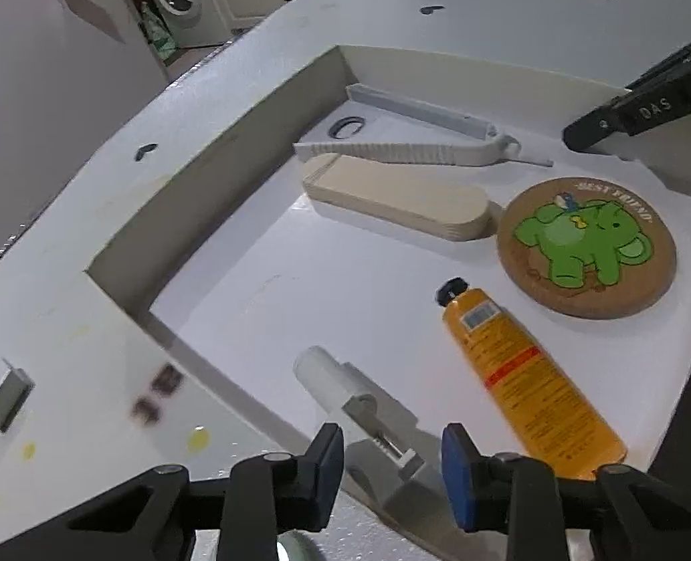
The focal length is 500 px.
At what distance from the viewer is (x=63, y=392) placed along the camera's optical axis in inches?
11.88

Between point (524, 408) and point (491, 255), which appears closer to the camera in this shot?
point (524, 408)

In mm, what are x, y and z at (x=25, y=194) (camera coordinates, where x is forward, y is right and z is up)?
(1004, -765, 216)

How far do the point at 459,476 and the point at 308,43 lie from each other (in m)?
0.532

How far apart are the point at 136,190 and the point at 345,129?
0.204 metres

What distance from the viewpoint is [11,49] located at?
0.846 metres

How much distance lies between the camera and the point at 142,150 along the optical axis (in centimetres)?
48.3

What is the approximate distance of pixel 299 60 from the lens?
501 mm

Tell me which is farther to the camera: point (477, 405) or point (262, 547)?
point (477, 405)

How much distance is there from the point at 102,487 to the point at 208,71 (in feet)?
1.615

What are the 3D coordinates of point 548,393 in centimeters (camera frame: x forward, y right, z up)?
(19.4, 8.5, -4.7)

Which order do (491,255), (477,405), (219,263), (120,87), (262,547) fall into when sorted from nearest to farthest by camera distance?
(262,547)
(477,405)
(491,255)
(219,263)
(120,87)

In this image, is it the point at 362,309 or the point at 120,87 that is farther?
the point at 120,87

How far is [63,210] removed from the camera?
466 millimetres

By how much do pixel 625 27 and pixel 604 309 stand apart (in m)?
0.360

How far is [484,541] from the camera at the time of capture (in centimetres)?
17.6

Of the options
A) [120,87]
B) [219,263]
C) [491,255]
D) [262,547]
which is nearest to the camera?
[262,547]

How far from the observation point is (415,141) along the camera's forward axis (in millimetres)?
318

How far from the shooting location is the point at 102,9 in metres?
0.984

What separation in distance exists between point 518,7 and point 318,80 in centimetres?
26.3

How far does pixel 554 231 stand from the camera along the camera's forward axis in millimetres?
250

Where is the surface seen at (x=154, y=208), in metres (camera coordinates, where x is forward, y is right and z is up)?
(0.317, -0.128, 0.049)

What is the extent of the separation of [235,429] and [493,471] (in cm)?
17.3
